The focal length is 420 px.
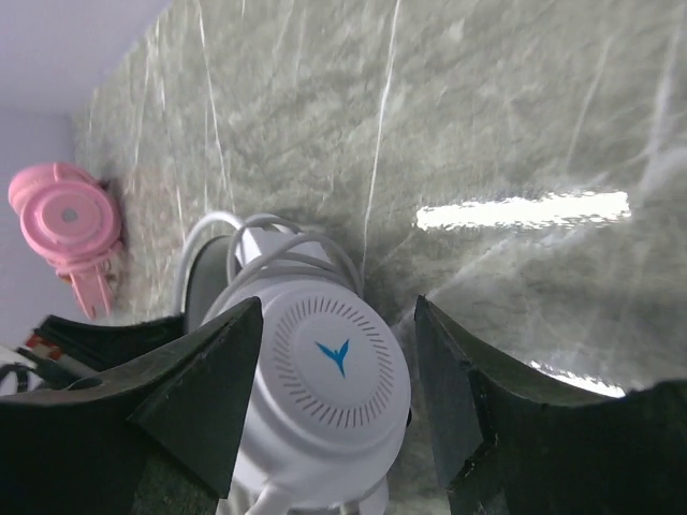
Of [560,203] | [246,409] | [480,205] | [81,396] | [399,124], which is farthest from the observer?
[399,124]

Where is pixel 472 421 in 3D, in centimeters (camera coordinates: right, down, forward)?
(2.2, 3.0, 7.7)

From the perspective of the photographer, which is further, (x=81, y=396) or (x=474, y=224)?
(x=474, y=224)

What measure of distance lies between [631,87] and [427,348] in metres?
0.10

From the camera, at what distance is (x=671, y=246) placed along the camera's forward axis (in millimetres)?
129

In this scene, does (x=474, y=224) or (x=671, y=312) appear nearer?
(x=671, y=312)

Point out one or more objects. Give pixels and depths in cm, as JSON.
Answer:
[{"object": "round white earcup", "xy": [333, 418], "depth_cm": 15.5}]

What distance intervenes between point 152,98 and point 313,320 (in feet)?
1.24

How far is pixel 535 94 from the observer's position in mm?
155

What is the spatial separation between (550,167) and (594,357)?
0.229 ft

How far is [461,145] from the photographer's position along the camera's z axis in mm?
179

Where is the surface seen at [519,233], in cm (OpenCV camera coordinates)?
(6.5, -0.9, 16.4)

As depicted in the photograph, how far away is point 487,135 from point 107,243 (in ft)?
1.71

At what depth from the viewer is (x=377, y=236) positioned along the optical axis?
220mm

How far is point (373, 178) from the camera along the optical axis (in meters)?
0.22

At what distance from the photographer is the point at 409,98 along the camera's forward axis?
19.7 cm

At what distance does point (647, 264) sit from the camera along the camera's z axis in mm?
134

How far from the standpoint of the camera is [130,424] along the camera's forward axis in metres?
0.06
